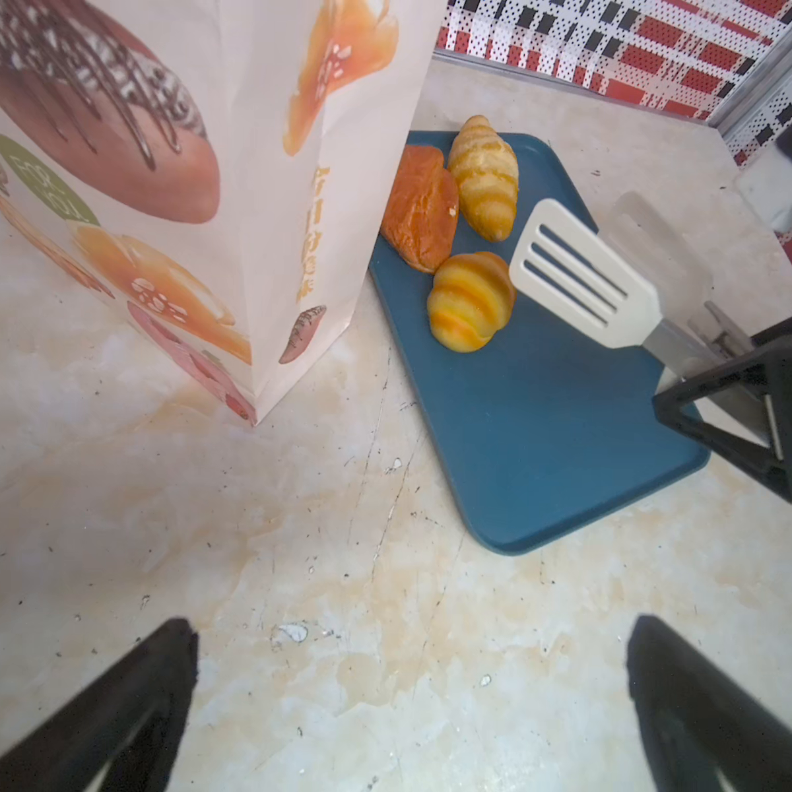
Is the robot's tool lined up with the round ridged bun, allowing 20 millimetres of error? (yes/no)
Answer: no
Fingertips to the striped croissant, what's the distance, in millimeters?
Answer: It's 396 millimetres.
How far ahead of your fingertips is the round ridged bun, counting only the way the gripper faces, in millimeters?
Answer: 272 millimetres in the pointing direction.
